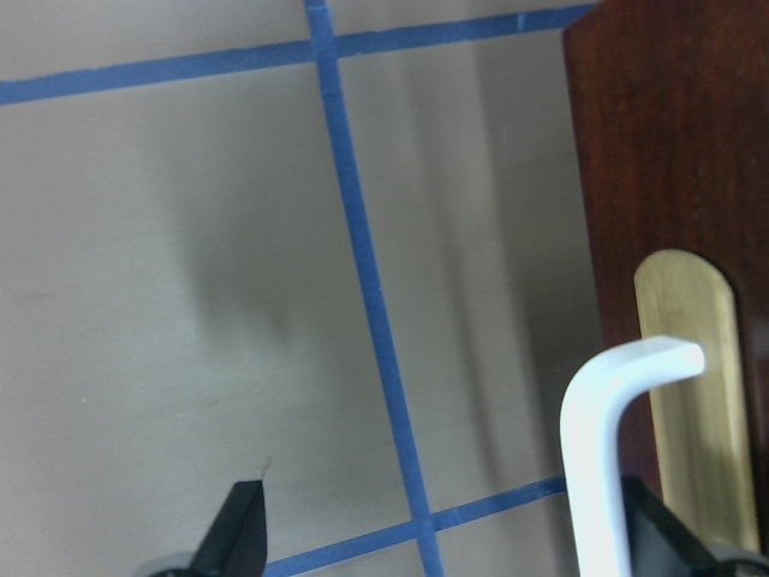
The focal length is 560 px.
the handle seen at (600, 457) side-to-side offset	0.040 m right
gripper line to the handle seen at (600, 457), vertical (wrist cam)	0.019 m up
